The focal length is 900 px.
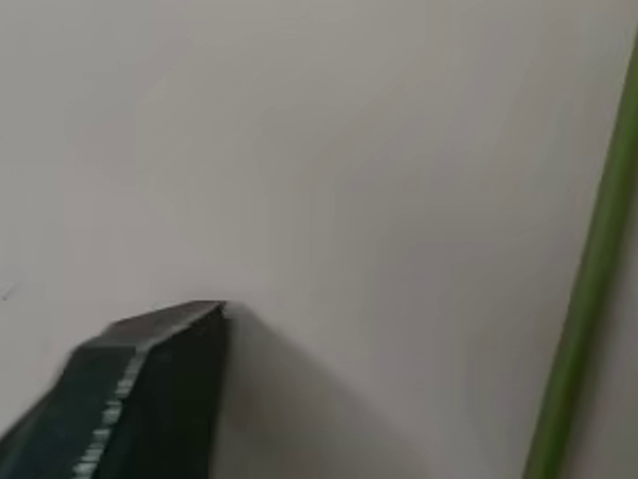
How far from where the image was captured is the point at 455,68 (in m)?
0.110

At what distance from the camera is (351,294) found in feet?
0.338

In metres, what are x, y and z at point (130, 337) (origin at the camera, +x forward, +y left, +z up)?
(0.082, 0.017, -0.009)

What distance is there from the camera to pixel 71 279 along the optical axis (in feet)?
0.361

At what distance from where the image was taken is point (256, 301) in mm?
105

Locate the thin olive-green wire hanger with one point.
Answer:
(600, 222)

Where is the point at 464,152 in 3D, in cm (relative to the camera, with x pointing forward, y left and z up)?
(10.6, -1.8, 1.0)

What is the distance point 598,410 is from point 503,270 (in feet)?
0.063

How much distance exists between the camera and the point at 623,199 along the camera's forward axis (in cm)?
10.2

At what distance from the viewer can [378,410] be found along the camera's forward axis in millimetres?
98

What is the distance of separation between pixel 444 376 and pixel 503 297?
0.011 m

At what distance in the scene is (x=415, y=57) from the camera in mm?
111

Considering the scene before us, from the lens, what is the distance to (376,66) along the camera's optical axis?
0.112 metres

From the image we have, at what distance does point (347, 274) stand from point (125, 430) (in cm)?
4.1

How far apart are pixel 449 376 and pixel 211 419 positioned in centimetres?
2.7
